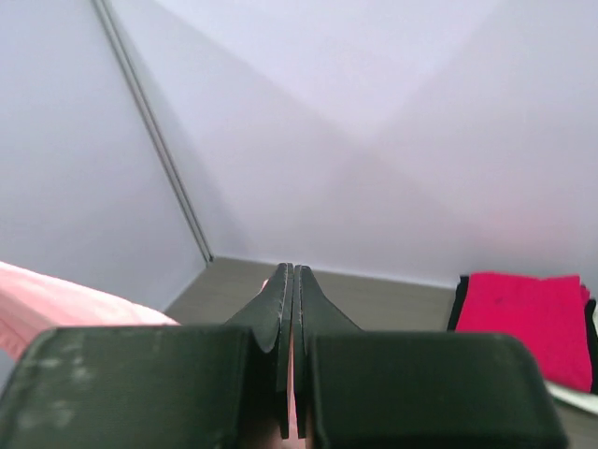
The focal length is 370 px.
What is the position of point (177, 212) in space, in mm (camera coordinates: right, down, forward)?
(-407, -37, 1206)

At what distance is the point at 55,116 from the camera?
2.817 feet

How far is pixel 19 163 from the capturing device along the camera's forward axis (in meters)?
0.803

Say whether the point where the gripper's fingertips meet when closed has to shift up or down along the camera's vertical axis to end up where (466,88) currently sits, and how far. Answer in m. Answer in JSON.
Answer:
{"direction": "up", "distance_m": 0.275}

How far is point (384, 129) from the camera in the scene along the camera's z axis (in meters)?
0.804

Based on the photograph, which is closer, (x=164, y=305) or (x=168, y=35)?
(x=168, y=35)

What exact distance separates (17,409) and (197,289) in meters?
1.193

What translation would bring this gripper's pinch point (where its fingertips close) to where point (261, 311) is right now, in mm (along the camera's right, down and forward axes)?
(-7, 3, -59)

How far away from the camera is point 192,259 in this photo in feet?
4.195

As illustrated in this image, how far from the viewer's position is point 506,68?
2.113ft

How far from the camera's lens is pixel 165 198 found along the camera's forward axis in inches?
45.80

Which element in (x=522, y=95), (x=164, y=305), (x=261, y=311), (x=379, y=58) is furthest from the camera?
(x=164, y=305)

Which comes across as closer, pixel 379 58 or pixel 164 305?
pixel 379 58

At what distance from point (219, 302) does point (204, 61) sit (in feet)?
2.180

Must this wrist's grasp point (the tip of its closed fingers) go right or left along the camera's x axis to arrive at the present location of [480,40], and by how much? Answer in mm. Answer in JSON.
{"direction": "right", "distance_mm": 320}

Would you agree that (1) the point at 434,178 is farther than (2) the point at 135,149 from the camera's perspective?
No

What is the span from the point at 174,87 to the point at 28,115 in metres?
0.345

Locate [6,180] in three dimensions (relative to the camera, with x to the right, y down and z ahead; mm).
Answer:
(-639, -95, 785)

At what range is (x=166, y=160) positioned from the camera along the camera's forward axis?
113.8 centimetres

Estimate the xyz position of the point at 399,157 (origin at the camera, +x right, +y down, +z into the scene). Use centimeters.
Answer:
(22.4, -15.0, 82.6)

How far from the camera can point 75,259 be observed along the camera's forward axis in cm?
92.8

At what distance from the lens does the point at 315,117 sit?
0.859 m

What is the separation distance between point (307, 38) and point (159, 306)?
35.20 inches

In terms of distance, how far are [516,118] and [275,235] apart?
709 mm

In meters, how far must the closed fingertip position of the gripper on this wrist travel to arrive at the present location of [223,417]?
0.117

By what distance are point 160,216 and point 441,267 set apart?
0.843m

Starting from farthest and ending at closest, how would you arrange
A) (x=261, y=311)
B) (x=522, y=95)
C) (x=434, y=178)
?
(x=434, y=178) > (x=522, y=95) > (x=261, y=311)
